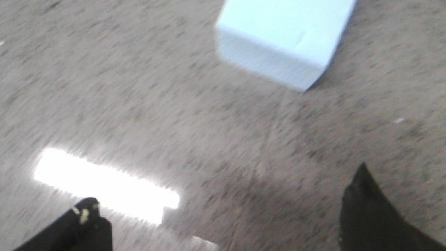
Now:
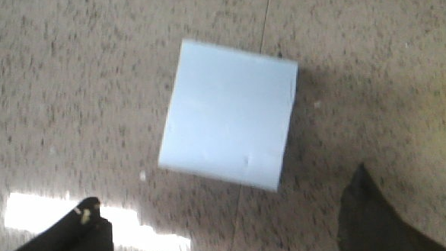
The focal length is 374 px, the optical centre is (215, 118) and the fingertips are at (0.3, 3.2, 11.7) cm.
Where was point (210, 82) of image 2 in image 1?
out of view
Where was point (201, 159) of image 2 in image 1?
[256, 29]
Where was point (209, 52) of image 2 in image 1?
out of view
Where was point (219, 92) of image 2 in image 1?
out of view
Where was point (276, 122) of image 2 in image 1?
[337, 4]
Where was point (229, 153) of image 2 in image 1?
[284, 27]
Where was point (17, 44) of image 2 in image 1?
out of view
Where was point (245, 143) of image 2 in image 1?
[302, 21]
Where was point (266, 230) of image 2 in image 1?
[301, 137]
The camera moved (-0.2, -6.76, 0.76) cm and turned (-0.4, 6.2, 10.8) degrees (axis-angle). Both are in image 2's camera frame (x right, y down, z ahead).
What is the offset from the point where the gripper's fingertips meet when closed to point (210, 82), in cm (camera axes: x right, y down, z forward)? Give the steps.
In image 1: out of view, so can't triangulate
Estimated depth ≈ 18.6 cm
Right of the camera = (x − centre x) × depth / focal length = (210 − 215) × 18.6 / 374 = -0.2 cm
Down from the camera = (y − centre y) × depth / focal length = (82 − 118) × 18.6 / 374 = -1.8 cm
From the fingertips = (right, down, depth) − fingertips = (-0.2, -1.8, 18.6) − (0.3, 3.2, 11.7) = (-0.5, -5.0, 6.9) cm
Would the fingertips close on that exact spot? no
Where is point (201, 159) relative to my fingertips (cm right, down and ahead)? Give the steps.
In image 1: (256, 29)
Lens distortion: small
With the camera's turn undone = (256, 29) rotated by (0.4, -6.2, -10.8) degrees = (198, 24)
Disparity in y = 24 − 159 = -135 px
Pixels from centre = 24 − 118 = -94 px
Depth = (focal length × move down − pixels from centre × move ahead) / disparity = (374 × (-6.76) − (-94) × 0.76) / (-135) = (-2528.24 − (-71.44)) / (-135) = -2456.8 / (-135) = 18.2 cm
Right of the camera = (x − centre x) × depth / focal length = (201 − 215) × 18.2 / 374 = -0.7 cm
Down from the camera = (y − centre y) × depth / focal length = (159 − 118) × 18.2 / 374 = 2.0 cm
From the fingertips = (right, down, depth) − fingertips = (-0.7, 2.0, 18.2) − (0.3, 3.2, 11.7) = (-1.0, -1.2, 6.5) cm
Would the fingertips close on that exact spot? no
